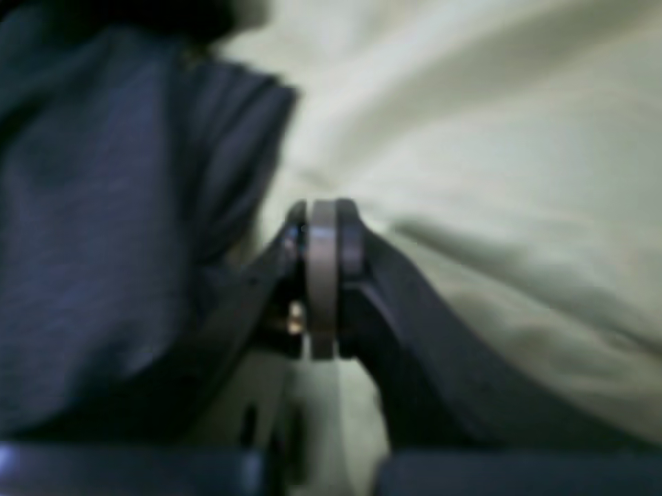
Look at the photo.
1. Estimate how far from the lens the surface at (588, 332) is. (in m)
0.115 metres
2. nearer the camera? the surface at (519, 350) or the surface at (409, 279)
the surface at (409, 279)
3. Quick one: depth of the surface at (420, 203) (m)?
0.130 metres
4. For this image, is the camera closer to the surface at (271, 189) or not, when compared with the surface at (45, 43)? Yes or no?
yes
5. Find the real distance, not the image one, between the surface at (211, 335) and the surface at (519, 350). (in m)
0.098 metres
